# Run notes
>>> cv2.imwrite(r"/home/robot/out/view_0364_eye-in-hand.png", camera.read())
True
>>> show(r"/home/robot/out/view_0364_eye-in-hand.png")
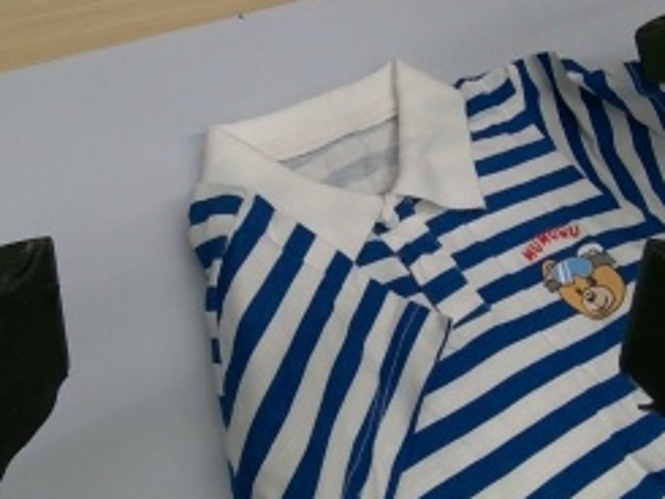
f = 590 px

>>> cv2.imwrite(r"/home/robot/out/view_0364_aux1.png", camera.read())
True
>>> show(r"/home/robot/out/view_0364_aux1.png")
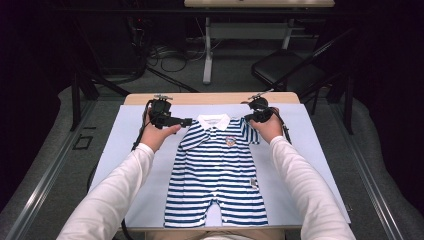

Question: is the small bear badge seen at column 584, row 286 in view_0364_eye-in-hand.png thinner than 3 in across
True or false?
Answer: True

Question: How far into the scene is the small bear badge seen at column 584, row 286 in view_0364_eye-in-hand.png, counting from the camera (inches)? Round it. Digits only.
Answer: 10

